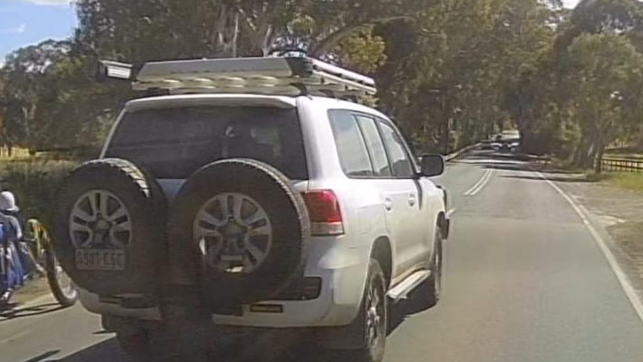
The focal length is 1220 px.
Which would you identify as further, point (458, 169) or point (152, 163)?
point (458, 169)

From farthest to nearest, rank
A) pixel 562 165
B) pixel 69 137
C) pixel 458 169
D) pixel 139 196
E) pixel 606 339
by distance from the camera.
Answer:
1. pixel 562 165
2. pixel 458 169
3. pixel 69 137
4. pixel 606 339
5. pixel 139 196

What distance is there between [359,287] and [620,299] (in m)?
5.31

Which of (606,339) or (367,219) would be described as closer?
(367,219)

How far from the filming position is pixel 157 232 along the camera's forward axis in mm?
7955

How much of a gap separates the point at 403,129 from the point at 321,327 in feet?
185

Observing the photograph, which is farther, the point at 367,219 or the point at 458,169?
the point at 458,169

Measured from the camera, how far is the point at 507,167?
66311mm

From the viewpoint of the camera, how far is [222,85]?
9.83 metres

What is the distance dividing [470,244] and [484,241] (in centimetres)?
53

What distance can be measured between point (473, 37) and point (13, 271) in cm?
4735

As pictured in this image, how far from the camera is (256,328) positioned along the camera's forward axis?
26.8 feet

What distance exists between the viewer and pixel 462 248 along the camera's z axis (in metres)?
18.3

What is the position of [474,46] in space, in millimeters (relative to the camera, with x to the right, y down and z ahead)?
(8314, -7310, 66971)

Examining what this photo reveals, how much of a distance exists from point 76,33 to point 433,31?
517 inches

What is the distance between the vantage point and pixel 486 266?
1582 centimetres

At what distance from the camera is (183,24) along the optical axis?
34.7 meters

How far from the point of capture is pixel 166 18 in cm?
3517

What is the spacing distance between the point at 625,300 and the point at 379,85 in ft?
135

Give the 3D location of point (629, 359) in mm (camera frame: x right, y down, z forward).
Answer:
(2376, 1373, 9416)

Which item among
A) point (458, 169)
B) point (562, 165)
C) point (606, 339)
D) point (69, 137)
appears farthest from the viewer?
point (562, 165)

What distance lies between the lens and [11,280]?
11.4 metres

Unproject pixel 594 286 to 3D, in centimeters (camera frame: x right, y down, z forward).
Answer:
(309, 119, 1385)
